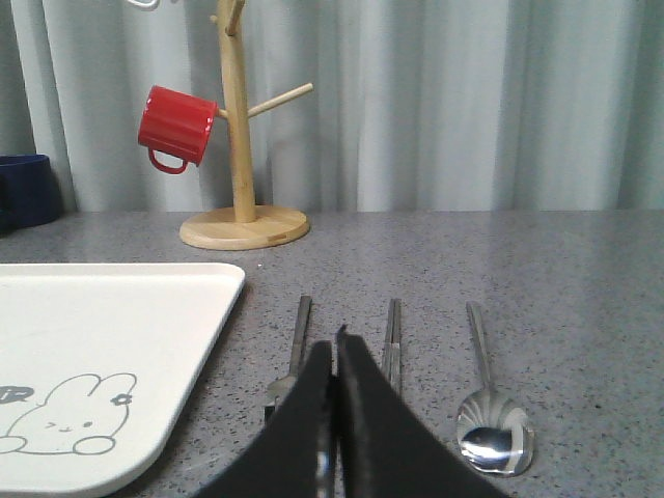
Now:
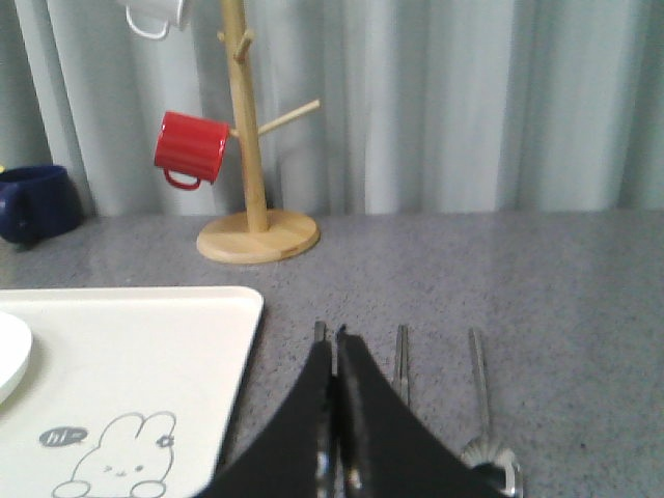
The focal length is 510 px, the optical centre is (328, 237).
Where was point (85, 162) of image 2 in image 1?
[69, 153]
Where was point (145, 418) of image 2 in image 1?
[102, 378]
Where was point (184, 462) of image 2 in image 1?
[141, 418]
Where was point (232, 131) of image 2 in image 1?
[221, 110]
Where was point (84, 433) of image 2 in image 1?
[29, 392]
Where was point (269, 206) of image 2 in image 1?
[258, 202]
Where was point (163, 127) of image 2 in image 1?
[148, 101]
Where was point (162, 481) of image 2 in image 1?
[112, 437]
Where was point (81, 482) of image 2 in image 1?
[17, 438]
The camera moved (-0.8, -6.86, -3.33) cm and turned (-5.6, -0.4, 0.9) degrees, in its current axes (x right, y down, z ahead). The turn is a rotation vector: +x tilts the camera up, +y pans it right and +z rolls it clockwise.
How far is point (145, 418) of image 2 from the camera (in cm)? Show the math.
Match in image 1: (102, 378)
Lens distortion: small
With the camera's turn undone = (102, 378) rotated by (5.6, 0.4, -0.9) degrees = (113, 329)
Parallax in y = 329 - 418 = -89 px
Pixels from centre = 329 - 237 = 92 px
Depth = (focal length * move down - pixels from centre * move ahead) / parallax = (510 * (-6.86) - 92 * (-3.33)) / (-89) = (-3498.6 - (-306.36)) / (-89) = -3192.24 / (-89) = 35.9 cm
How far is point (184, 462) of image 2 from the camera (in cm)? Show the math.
Match in image 1: (141, 418)
Lens distortion: small
With the camera's turn undone = (141, 418) rotated by (5.6, 0.4, -0.9) degrees = (153, 366)
Parallax in y = 366 - 462 = -96 px
Pixels from centre = 366 - 237 = 129 px
Depth = (focal length * move down - pixels from centre * move ahead) / parallax = (510 * (-6.86) - 129 * (-3.33)) / (-96) = (-3498.6 - (-429.57)) / (-96) = -3069.03 / (-96) = 32.0 cm
